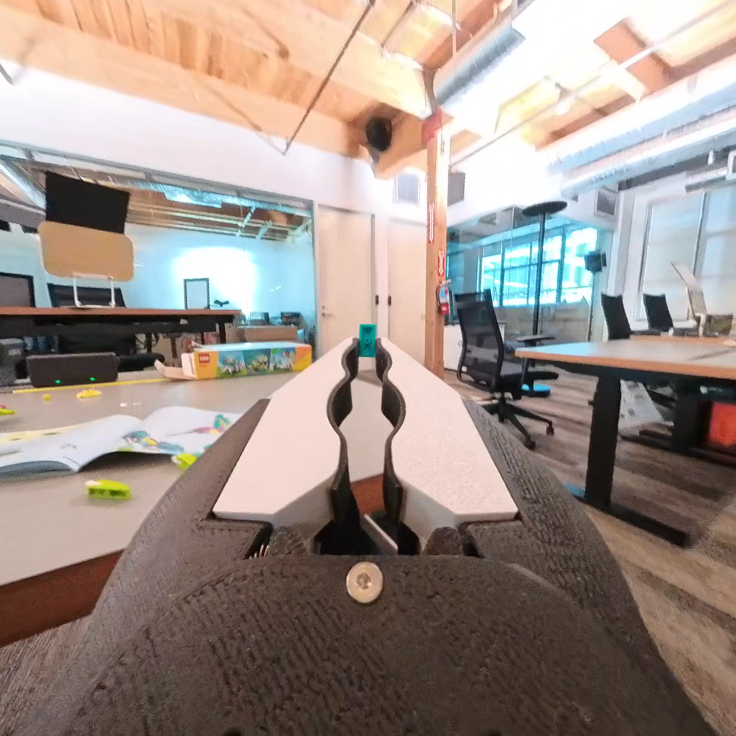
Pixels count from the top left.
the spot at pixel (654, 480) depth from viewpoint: 5.2 ft.
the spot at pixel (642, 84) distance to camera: 10.4 ft.
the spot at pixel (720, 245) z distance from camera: 15.9 ft.
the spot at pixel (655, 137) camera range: 12.3 ft.
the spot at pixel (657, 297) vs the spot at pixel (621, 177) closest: The spot at pixel (657, 297).
